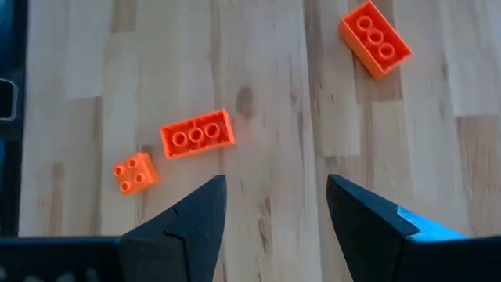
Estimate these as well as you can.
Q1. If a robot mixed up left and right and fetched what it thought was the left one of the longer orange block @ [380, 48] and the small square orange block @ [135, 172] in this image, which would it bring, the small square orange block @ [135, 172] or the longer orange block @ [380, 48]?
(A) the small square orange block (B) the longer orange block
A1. B

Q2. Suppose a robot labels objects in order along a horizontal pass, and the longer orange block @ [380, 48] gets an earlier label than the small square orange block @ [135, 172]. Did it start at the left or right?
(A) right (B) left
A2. A

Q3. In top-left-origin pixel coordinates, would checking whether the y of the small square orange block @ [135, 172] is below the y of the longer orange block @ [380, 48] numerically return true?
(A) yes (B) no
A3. B

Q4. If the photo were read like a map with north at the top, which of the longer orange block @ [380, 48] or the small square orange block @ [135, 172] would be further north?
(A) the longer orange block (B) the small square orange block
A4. A

